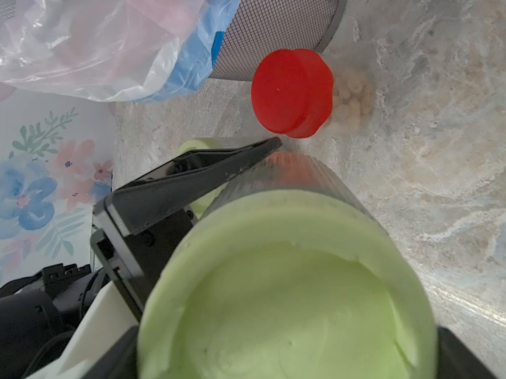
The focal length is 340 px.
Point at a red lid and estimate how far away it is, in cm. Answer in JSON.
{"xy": [290, 100], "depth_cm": 27.4}
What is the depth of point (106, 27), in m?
0.191
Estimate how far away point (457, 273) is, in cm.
32.7
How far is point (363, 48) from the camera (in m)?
0.370
